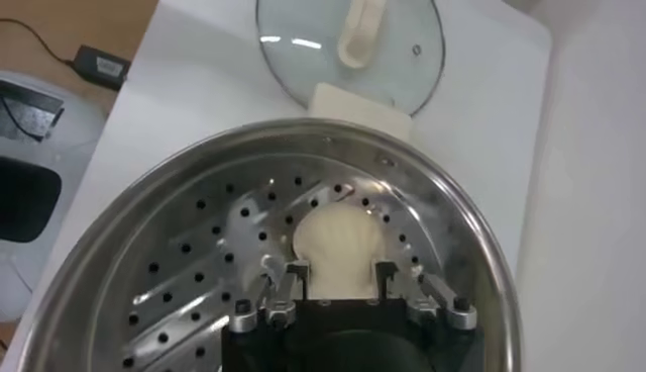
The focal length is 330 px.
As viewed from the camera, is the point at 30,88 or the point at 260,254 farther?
the point at 30,88

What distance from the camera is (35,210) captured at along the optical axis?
2.433 ft

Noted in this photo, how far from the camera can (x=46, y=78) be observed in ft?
3.241

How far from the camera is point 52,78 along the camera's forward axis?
39.14 inches

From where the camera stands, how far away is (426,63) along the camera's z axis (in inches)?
19.73

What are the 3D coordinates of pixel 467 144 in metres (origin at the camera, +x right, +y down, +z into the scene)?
(0.216, -0.073, 0.504)

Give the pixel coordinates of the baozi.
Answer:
(338, 244)

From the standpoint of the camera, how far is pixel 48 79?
990mm

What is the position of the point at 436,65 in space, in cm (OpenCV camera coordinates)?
(16.9, -19.3, 50.6)

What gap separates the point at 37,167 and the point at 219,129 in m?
0.636

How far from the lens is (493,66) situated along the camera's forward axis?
21.17 inches

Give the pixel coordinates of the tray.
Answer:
[193,274]

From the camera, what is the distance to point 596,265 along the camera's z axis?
433mm

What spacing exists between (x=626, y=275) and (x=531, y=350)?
0.532ft

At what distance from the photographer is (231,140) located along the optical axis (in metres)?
0.227

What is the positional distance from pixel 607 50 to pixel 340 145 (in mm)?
531

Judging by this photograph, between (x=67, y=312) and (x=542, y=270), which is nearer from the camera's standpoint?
(x=67, y=312)

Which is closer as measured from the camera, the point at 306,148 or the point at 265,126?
the point at 265,126

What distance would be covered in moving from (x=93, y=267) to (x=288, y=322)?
0.135m
